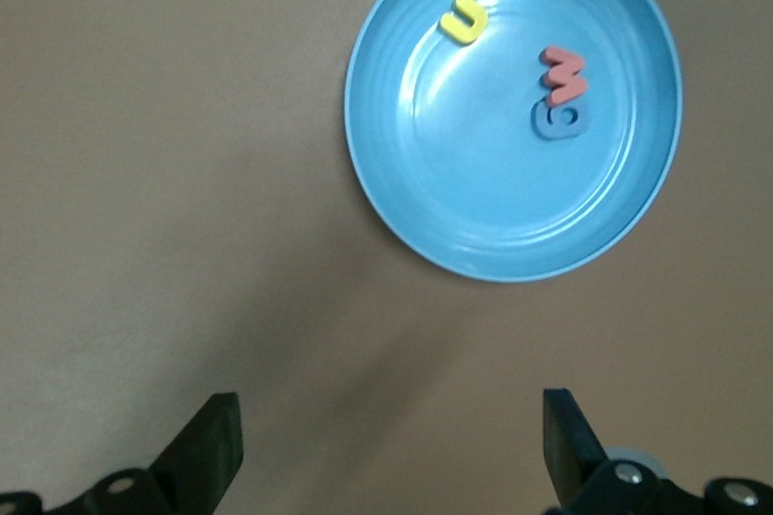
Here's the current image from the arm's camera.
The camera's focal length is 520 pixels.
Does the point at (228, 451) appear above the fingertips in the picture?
no
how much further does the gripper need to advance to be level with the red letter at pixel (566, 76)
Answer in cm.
about 15.0 cm
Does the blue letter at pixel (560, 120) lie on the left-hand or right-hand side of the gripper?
right
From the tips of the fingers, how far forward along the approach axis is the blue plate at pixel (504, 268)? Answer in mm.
about 145 mm
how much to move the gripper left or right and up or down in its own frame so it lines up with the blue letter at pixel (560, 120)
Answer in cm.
right by 9.4 cm / up by 9.7 cm
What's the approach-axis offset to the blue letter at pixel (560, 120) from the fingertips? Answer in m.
about 0.161 m
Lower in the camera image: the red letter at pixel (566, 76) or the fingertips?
the fingertips
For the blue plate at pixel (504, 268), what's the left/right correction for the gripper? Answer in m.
right by 0.058 m
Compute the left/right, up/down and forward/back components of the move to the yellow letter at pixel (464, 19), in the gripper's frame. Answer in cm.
right by 3.4 cm / up by 15.4 cm / forward by 15.1 cm
